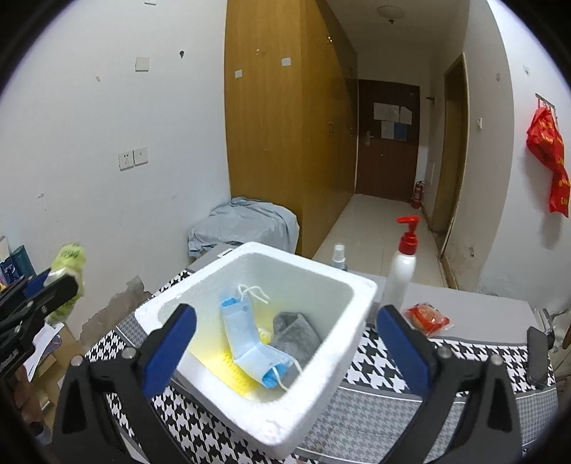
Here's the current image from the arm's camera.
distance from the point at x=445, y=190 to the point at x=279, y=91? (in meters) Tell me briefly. ~2.168 m
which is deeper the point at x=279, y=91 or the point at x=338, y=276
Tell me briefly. The farther one is the point at x=279, y=91.
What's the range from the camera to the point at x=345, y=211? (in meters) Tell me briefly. Maybe 2.909 m.
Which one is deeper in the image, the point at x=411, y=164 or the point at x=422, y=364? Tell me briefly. The point at x=411, y=164 is further.
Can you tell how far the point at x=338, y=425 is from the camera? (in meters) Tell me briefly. 0.196 m or so.
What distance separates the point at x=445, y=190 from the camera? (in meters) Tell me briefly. Estimated at 2.045 m.
